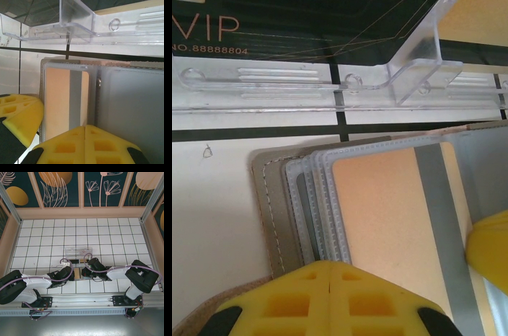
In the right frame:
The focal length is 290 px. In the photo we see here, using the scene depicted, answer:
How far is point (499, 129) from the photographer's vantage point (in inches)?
5.47

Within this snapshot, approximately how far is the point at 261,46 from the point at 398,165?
6.4cm

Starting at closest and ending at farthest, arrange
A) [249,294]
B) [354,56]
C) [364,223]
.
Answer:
[249,294] < [364,223] < [354,56]

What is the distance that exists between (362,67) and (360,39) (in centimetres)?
1.7

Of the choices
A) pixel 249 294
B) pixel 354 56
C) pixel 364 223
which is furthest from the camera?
pixel 354 56

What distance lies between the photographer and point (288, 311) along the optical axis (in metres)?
0.073

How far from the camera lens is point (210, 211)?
3.53 inches

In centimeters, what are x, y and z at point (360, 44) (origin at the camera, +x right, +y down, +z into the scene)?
(0.8, -4.7, 11.0)

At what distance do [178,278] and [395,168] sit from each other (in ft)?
0.262

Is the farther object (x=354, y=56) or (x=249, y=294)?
(x=354, y=56)

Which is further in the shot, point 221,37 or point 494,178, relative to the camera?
point 494,178

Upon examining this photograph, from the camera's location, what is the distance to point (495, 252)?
0.104 m

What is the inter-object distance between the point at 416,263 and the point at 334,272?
3.4cm

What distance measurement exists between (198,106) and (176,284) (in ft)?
0.187

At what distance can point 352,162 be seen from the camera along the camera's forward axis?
0.100 m

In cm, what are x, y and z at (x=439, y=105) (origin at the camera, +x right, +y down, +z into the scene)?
(4.8, -3.0, 14.0)

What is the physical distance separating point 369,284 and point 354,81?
0.082m

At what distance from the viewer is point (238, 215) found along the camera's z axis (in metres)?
0.093

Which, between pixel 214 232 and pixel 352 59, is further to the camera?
pixel 352 59

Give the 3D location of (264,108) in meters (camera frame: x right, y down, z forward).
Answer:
(-0.028, -0.022, 0.103)

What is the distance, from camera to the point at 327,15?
0.302 feet

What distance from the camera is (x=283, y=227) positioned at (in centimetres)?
9.7

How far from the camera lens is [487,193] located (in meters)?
0.126
